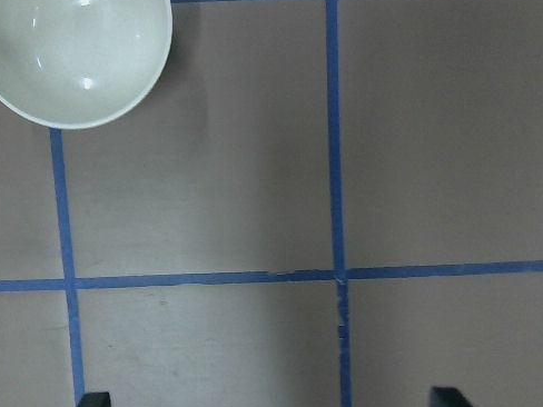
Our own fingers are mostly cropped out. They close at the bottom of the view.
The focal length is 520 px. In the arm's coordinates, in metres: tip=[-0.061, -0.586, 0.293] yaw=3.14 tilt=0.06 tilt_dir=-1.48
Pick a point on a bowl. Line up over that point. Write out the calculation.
Bowl: pixel (69, 26)
Where the gripper would land: (245, 263)
Gap right in the picture ≈ -0.146 m
Gap up in the picture ≈ 0.207 m
Picture right, in the arm's axes = (cos(yaw), sin(yaw)) = (cos(3.14), sin(3.14)) = (-1.000, 0.002)
Picture up, in the arm's axes = (-sin(yaw), cos(yaw)) = (-0.002, -1.000)
Move = gap right × picture right + gap up × picture up = -0.146 × (-1.000, 0.002) + 0.207 × (-0.002, -1.000) = (0.146, -0.207) m
Target = tip + move = (-0.061, -0.586) + (0.146, -0.207) = (0.085, -0.793) m
Distance to move = √(0.146² + (-0.207)²) = 0.253 m
Already lined up (within 0.02 m)? 0.253 ≥ 0.02, so no
